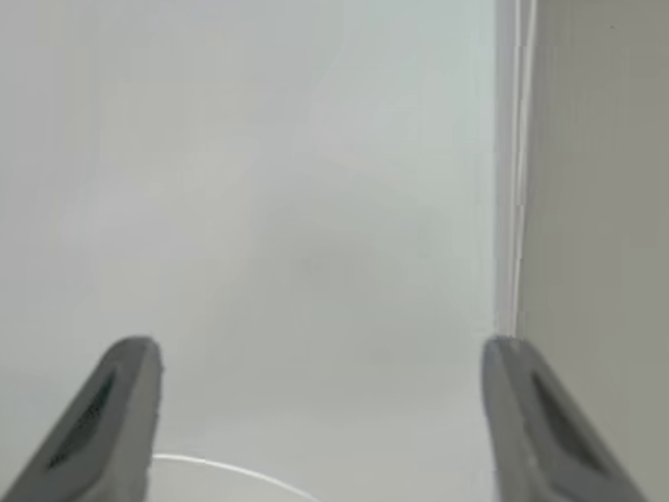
From the camera, how far is the point at (621, 497)?
A) 13 centimeters
B) 8 centimeters
B
is the point at (479, 183) closer than 10 centimeters to the camera
A) Yes
B) No
B
camera to the point at (174, 191) distance pls
A) 18 centimeters
B) 34 centimeters
A
So how far away from us is the point at (620, 113) in this picture?
A) 59 centimeters
B) 115 centimeters
A
Please report the distance between the lens and the point at (388, 338).
A) 34 centimeters
B) 14 centimeters
C) 21 centimeters
C
Find the distance between the point at (78, 128) and the camera.
A) 17 centimeters
B) 11 centimeters
A
